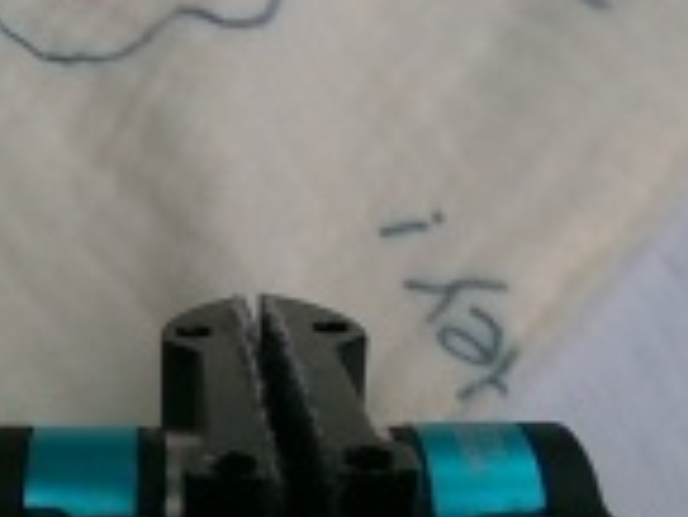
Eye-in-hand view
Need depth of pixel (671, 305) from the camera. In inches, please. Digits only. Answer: 5.3
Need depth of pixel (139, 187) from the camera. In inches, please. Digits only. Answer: 5.0
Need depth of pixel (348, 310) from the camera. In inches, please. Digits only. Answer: 4.9
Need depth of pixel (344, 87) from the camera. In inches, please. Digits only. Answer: 5.6
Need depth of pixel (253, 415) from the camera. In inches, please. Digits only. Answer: 3.2
